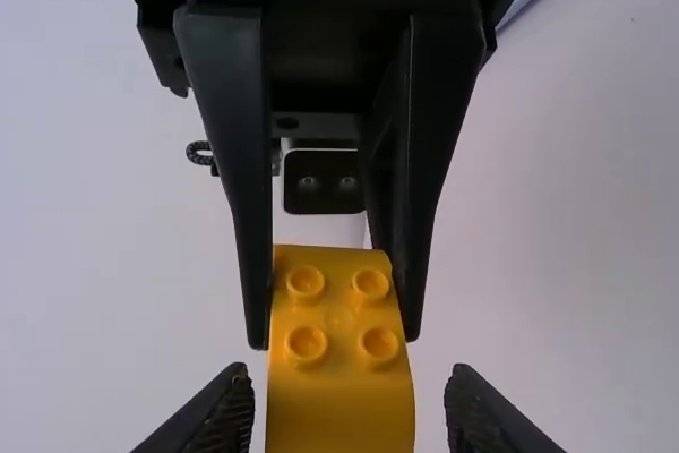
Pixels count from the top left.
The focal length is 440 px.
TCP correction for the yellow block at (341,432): left 0.001 metres; down 0.005 metres
